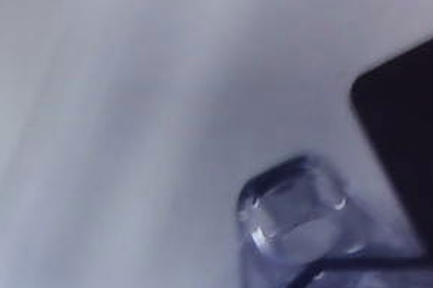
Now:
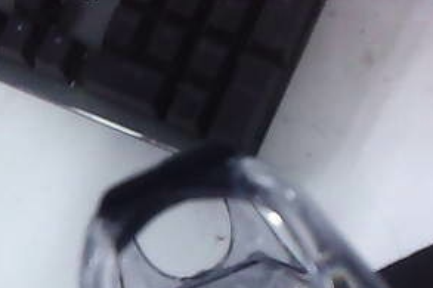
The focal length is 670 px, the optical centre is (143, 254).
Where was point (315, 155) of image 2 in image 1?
out of view
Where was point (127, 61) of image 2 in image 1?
out of view
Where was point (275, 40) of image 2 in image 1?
out of view
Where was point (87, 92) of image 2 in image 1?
out of view
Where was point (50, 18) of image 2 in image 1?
out of view
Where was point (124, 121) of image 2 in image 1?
out of view
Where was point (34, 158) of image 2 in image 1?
out of view
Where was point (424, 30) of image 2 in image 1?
out of view
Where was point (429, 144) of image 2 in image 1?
out of view
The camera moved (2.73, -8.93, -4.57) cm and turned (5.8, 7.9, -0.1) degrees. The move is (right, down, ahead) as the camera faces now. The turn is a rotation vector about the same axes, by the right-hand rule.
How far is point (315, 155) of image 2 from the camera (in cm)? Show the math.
In image 1: out of view, so can't triangulate
Depth by eye ~ 30.3 cm
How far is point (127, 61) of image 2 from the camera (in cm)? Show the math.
In image 1: out of view, so can't triangulate
Depth by eye ~ 27.5 cm
